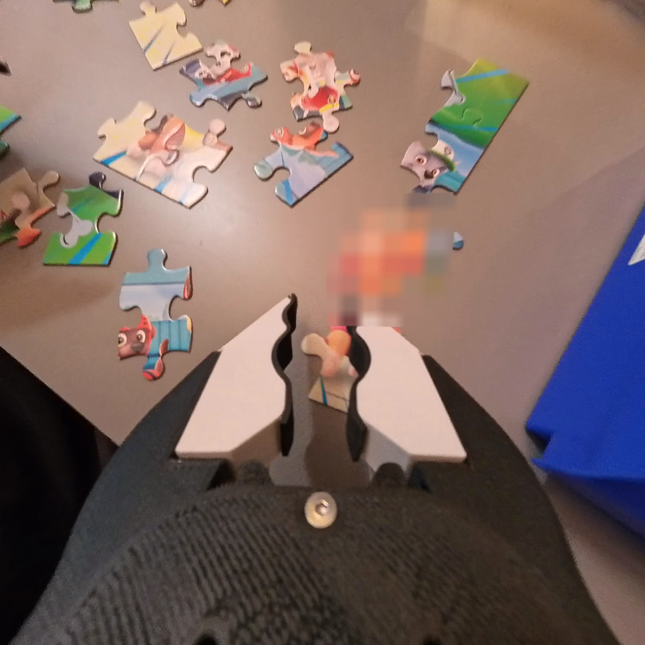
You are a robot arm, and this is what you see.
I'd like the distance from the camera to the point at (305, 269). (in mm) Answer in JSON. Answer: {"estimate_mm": 180}
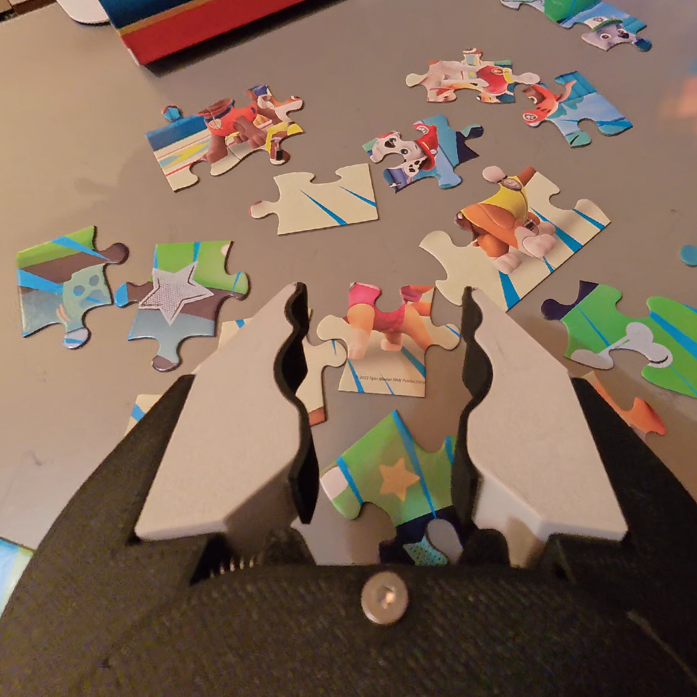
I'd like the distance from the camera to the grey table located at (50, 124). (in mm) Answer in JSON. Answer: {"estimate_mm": 283}
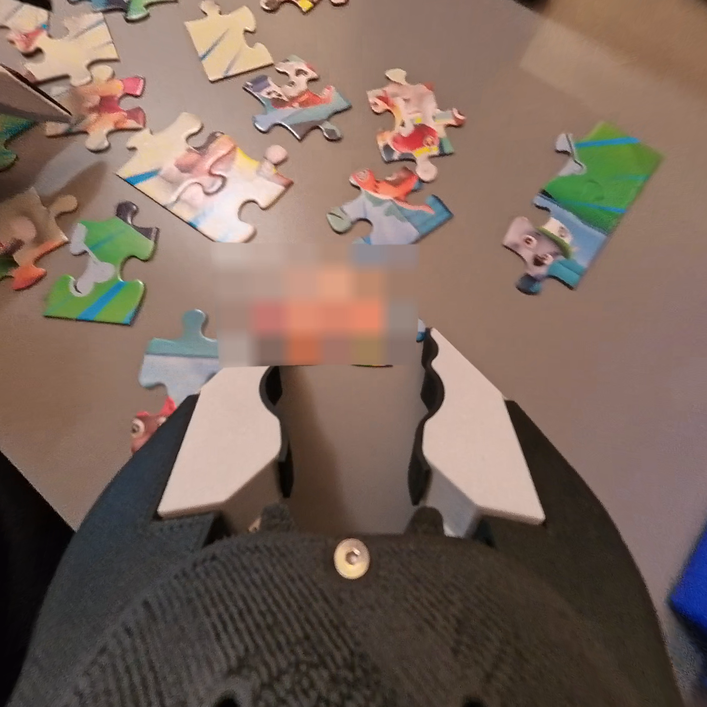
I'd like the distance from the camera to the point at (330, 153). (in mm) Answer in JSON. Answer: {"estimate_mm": 183}
